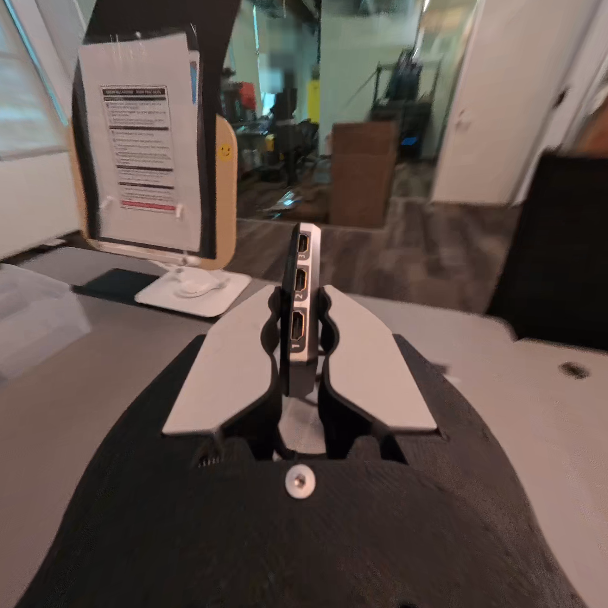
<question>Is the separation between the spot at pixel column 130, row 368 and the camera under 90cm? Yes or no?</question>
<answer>yes</answer>
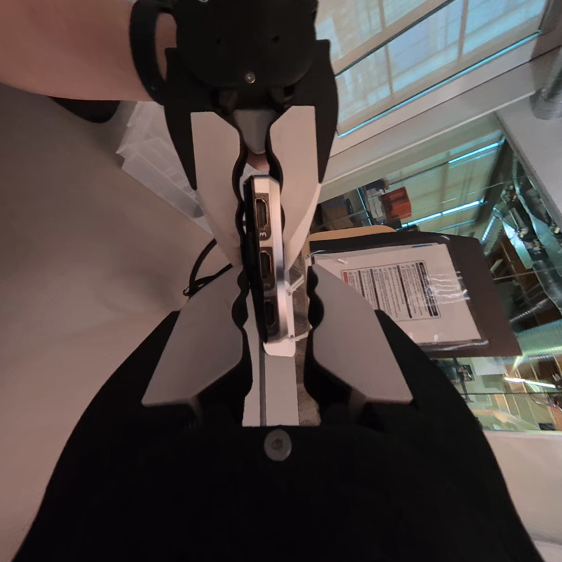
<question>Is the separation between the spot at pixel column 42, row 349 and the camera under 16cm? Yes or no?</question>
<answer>no</answer>
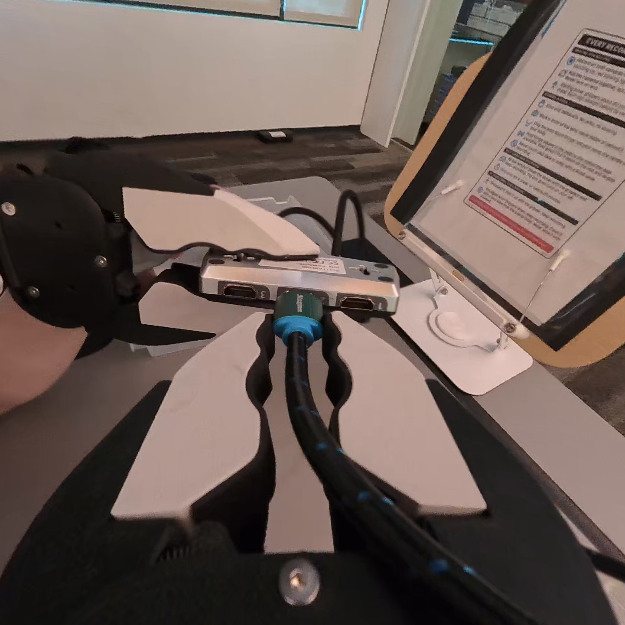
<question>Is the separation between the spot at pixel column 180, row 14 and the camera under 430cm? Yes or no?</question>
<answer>yes</answer>
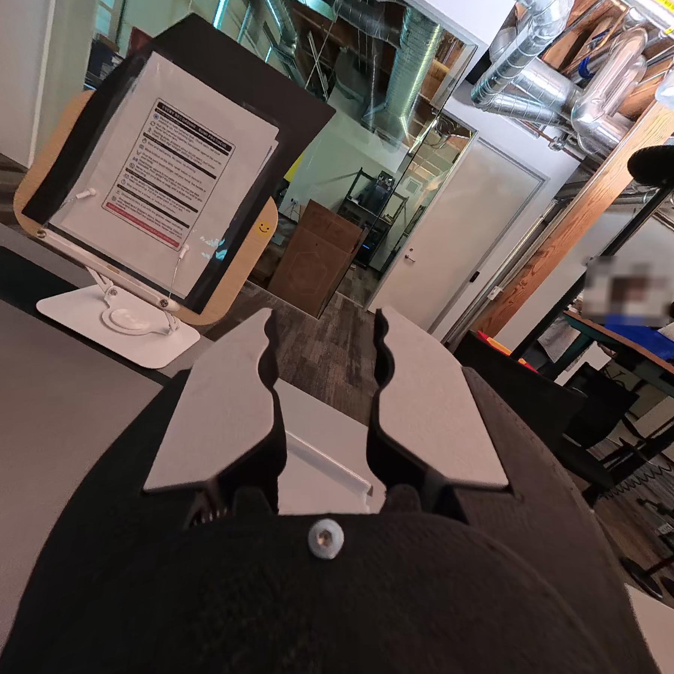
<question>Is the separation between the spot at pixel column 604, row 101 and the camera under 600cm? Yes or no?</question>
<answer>yes</answer>
